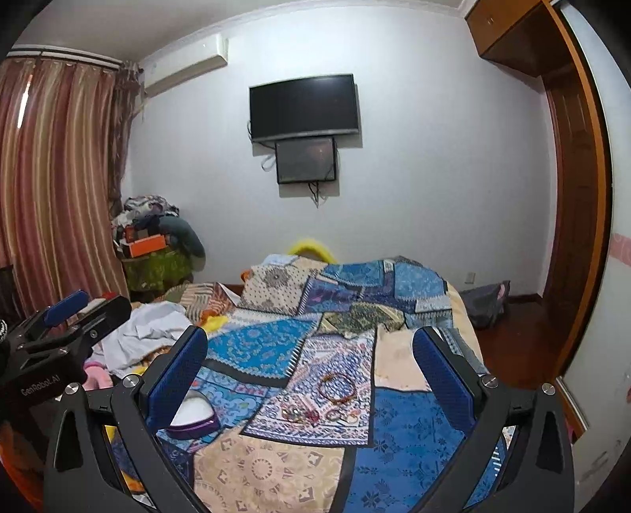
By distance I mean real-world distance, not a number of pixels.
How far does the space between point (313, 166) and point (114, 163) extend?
5.859ft

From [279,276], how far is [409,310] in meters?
0.473

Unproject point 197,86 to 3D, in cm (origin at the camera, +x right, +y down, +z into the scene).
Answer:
(-96.6, -142.4, 149.5)

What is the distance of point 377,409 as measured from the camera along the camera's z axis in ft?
0.992

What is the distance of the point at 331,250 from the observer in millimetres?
1739

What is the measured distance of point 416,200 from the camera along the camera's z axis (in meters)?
1.544

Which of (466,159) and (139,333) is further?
(466,159)

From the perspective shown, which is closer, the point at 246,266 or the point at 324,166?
the point at 324,166

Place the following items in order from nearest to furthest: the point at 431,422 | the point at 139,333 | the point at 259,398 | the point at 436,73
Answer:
the point at 431,422 < the point at 259,398 < the point at 139,333 < the point at 436,73

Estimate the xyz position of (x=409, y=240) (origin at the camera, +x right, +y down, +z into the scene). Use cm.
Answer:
(65.8, -11.5, 163.2)

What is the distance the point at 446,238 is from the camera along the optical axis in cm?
158.2

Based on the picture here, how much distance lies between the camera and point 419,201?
1.542m

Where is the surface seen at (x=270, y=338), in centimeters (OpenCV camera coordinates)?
(-10.8, 19.8, 56.3)

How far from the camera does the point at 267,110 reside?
144.4cm

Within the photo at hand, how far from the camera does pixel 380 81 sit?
133.7cm

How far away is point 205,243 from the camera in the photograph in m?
1.862

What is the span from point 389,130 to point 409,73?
51.1cm

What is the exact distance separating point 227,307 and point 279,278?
18.53 inches

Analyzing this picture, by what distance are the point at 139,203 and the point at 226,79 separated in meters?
1.196

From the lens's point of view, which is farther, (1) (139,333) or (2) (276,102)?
(2) (276,102)

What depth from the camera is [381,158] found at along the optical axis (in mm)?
1503

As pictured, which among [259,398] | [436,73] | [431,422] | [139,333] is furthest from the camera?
[436,73]

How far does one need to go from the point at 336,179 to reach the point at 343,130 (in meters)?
0.342
